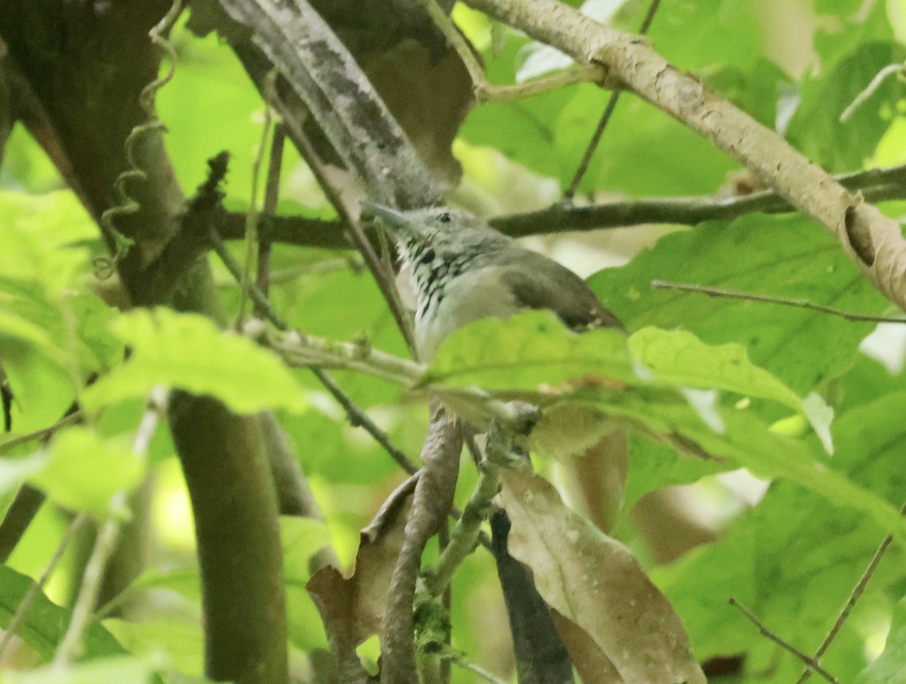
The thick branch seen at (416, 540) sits 0.446 m from the camera.
